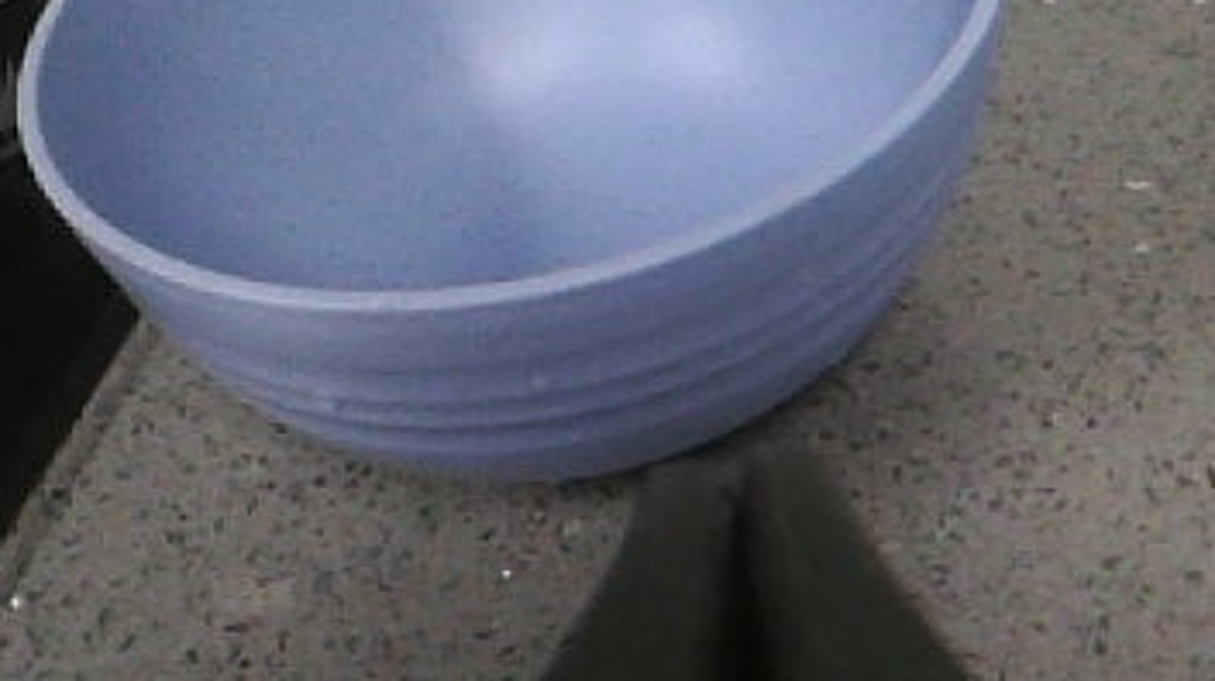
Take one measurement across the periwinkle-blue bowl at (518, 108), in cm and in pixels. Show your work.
True size ≈ 13.5 cm
Opposite edges: (22, 110), (979, 110)
Apparent size = 979 − 22 = 957 px
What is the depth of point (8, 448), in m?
0.291
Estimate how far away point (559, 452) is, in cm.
22.6
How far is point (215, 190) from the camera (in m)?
0.283
